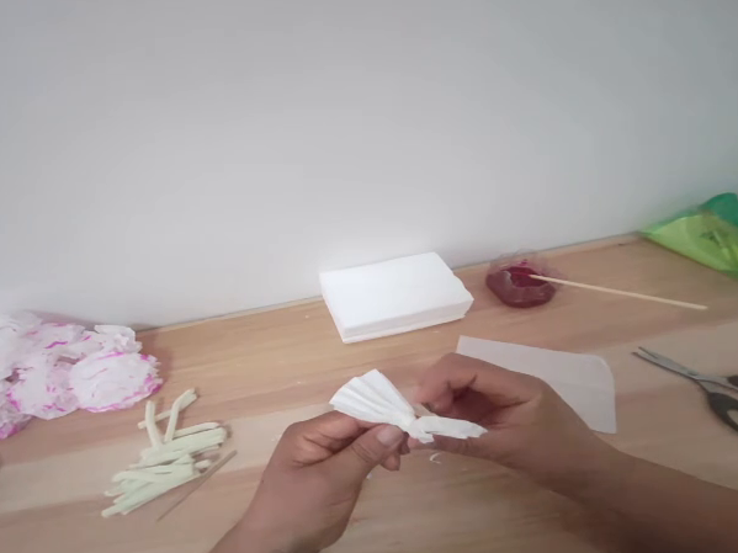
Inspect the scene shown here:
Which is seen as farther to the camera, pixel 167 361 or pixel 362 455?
pixel 167 361

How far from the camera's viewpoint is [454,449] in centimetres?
22.2

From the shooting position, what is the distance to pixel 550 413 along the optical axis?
0.235 metres

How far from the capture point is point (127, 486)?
28.7cm

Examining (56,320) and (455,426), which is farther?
(56,320)

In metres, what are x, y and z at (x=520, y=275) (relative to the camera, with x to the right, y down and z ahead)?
(0.164, 0.001, 0.473)

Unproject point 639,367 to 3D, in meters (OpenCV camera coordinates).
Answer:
(0.239, 0.111, 0.389)

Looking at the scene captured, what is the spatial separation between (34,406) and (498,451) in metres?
0.418

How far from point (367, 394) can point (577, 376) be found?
0.236m

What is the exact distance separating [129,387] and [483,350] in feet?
1.155

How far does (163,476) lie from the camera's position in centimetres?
29.2

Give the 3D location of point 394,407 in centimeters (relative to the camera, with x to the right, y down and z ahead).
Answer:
(1.5, 10.6, 23.6)

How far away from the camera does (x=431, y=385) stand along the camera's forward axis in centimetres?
23.5

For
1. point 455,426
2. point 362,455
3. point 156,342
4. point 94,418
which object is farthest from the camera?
point 156,342

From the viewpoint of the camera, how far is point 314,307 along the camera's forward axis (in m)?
0.452

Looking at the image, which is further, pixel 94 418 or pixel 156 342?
pixel 156 342

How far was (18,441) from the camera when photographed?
329 mm

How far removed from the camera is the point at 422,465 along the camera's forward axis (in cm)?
31.4

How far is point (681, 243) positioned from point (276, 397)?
48.2cm

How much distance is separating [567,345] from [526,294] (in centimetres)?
7.4

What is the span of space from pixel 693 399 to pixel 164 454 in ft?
1.491

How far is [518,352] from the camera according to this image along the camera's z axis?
1.320 feet

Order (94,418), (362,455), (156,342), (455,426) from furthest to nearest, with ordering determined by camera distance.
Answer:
1. (156,342)
2. (94,418)
3. (362,455)
4. (455,426)
